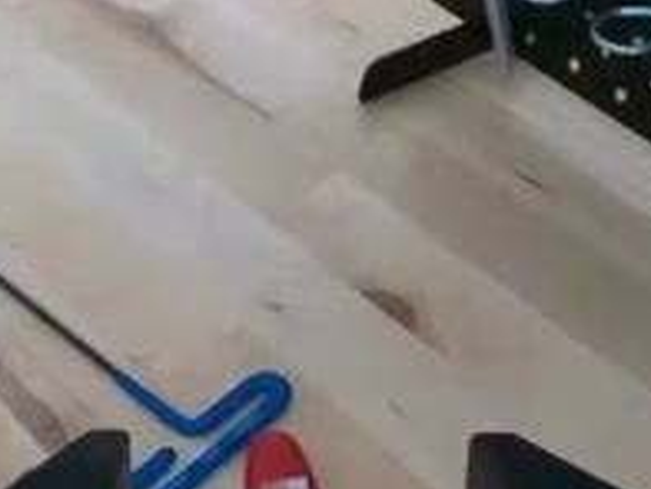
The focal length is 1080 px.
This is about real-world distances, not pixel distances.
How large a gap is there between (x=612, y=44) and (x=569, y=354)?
10.8cm

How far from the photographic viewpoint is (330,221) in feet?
1.440

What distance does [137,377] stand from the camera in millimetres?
373

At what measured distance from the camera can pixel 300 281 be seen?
41.2cm

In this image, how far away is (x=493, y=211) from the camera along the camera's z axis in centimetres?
44.7

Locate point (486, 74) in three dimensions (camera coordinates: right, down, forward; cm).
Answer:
(7.3, -7.9, 51.8)

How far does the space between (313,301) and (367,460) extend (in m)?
0.074

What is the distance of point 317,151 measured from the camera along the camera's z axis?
471 mm

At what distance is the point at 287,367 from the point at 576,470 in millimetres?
288

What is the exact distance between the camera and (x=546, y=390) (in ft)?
1.246

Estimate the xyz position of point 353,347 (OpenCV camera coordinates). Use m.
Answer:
(0.009, 0.037, 0.390)

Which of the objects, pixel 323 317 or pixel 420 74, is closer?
pixel 323 317

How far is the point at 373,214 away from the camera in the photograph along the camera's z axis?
44.2 centimetres

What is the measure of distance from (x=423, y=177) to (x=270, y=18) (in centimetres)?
14.1

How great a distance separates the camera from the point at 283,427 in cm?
36.2

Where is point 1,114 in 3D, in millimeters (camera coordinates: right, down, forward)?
(-150, -59, 481)

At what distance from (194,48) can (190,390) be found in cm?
21.5

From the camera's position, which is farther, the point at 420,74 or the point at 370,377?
the point at 420,74

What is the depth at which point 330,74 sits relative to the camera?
1.686 ft

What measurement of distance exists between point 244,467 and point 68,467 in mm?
254
